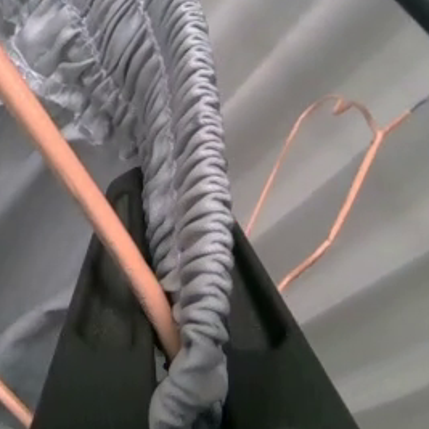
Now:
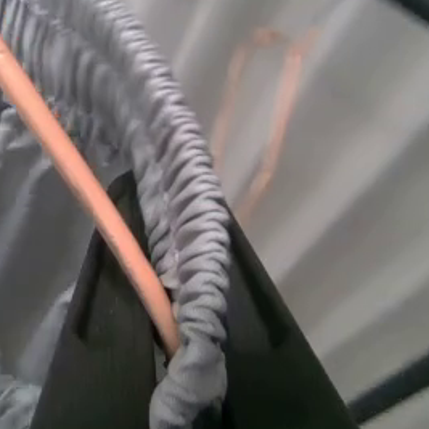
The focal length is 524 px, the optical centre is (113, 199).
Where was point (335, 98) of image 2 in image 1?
[377, 183]
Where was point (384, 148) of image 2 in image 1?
[415, 245]
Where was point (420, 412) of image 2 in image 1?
out of view
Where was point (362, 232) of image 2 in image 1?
[369, 322]
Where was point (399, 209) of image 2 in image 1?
[413, 309]
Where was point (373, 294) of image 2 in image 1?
[364, 387]
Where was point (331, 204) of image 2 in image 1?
[346, 286]
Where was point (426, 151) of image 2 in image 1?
out of view
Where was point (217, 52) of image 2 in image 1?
[273, 106]
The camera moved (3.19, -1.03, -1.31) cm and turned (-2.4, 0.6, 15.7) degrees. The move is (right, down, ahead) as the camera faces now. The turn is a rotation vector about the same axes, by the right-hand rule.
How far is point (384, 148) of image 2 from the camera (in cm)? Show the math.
In image 1: (415, 245)
Lens distortion: small
Corrected for the turn = (415, 245) rotated by (2.4, -0.6, -15.7) degrees = (406, 141)
Shift in x = 406 - 384 = 22 px
Pixels from centre = 406 - 113 = 293 px
Depth = (focal length * move right - pixels from centre * move ahead) / shift = (524 * 3.19 - 293 * (-1.31)) / 22 = (1671.56 - (-383.83)) / 22 = 2055.39 / 22 = 93.4 cm
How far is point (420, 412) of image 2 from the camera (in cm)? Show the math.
In image 1: out of view, so can't triangulate
Depth ≈ 105.3 cm
